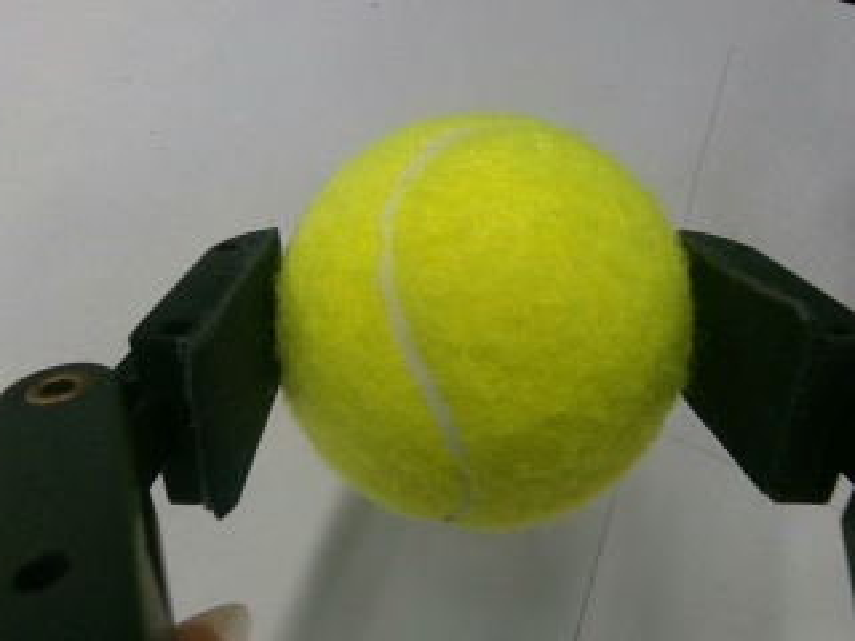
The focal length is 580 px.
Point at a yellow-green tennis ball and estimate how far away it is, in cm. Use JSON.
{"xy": [482, 287], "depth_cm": 7.6}
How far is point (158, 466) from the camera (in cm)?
7.8
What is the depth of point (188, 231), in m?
0.190
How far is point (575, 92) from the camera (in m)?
0.236
